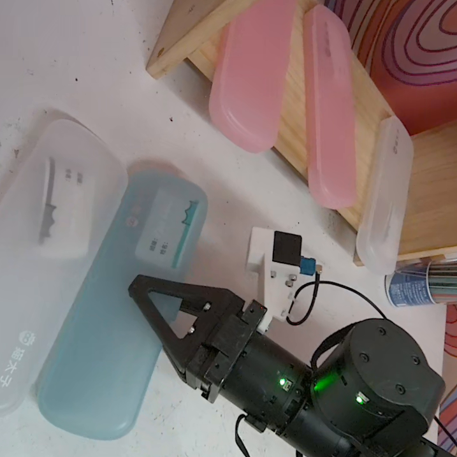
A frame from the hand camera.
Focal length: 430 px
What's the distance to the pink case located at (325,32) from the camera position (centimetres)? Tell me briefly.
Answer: In this image, the depth of the pink case located at (325,32) is roughly 49.2 cm.
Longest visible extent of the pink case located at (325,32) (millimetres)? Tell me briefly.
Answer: The length of the pink case located at (325,32) is about 222 mm.
